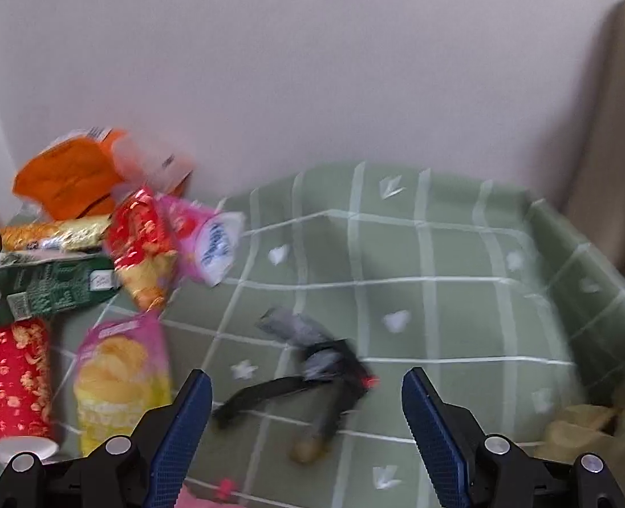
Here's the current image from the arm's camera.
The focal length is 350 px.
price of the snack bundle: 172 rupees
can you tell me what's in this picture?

a robot gripper is reaching over a patterned cloth with a small dark doll-like item in the middle and a bunch of colorful snack packets on the left.

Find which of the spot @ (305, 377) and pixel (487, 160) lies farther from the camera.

Pixel (487, 160), I'd say.

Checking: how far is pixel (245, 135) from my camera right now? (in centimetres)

Depth: 27.9 centimeters.

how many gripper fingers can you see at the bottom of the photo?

there are two gripper fingers.

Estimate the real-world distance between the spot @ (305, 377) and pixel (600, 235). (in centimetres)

approx 23.6 centimeters

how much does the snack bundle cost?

172 rupees

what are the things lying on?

they're on a green cloth with white lines and little white shapes on it.

